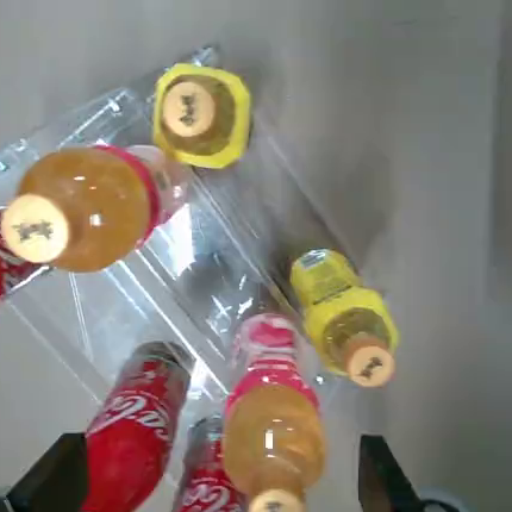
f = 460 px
tool tip to the cola bottle near (x=131, y=434) along axis (mm): 92
sideways move to the cola bottle near (x=131, y=434) (mm): 59 to the left
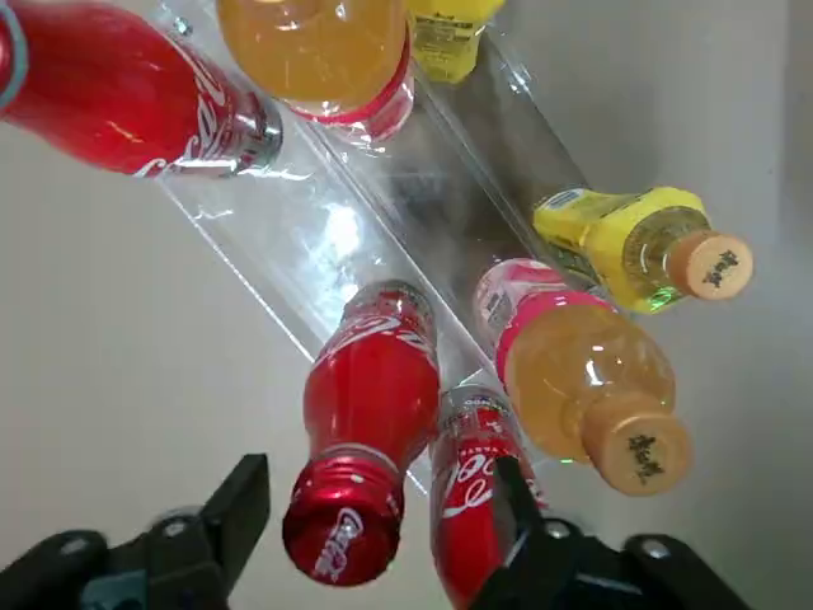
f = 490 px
tool tip to the glossy red bottle near (x=374, y=384) along axis (mm): 6
sideways move to the glossy red bottle near (x=374, y=384) (mm): 3 to the left
